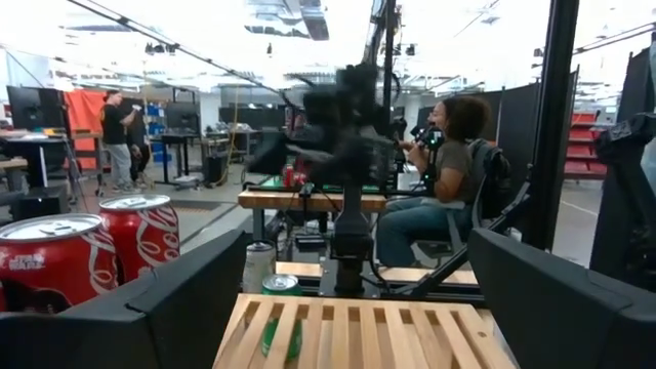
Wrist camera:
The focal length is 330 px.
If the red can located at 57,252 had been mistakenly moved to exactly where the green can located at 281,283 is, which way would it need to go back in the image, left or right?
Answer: left
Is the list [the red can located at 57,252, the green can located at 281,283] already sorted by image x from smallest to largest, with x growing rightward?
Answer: yes
